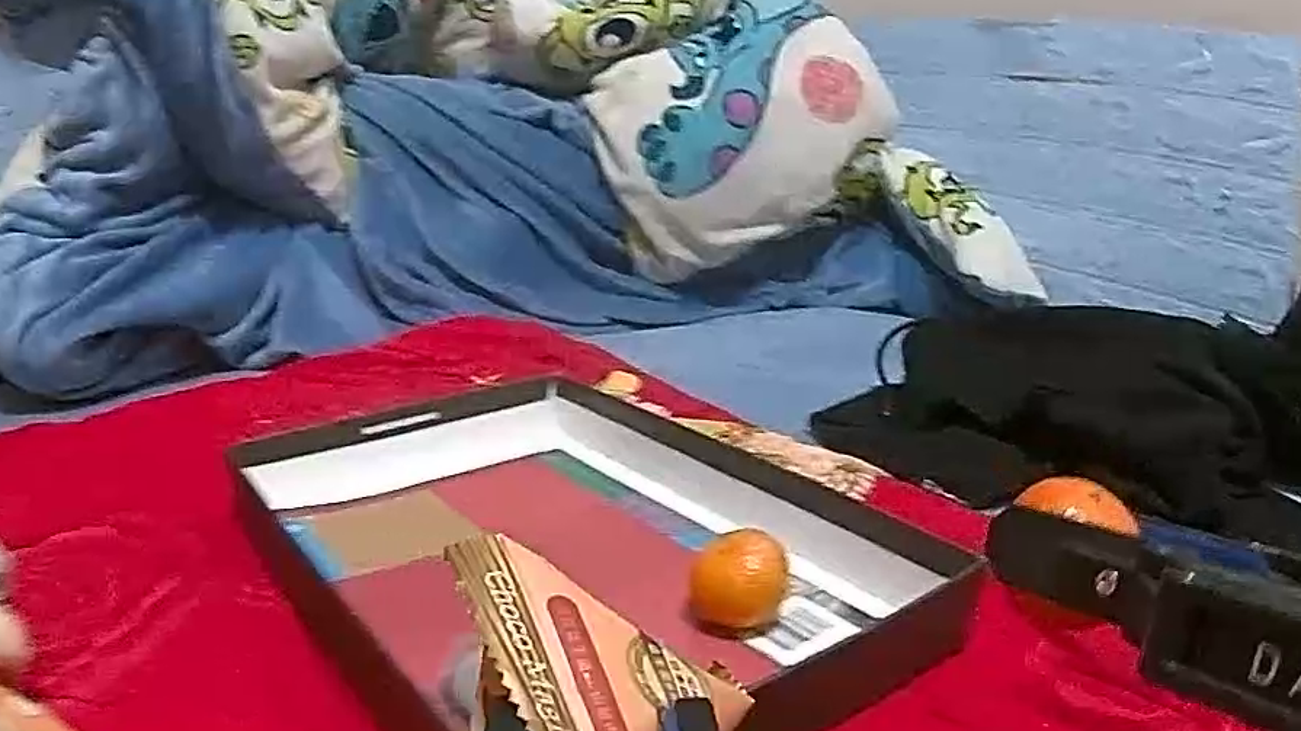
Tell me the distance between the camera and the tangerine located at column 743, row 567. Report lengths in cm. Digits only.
33.0
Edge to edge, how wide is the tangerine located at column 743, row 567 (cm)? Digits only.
3.8
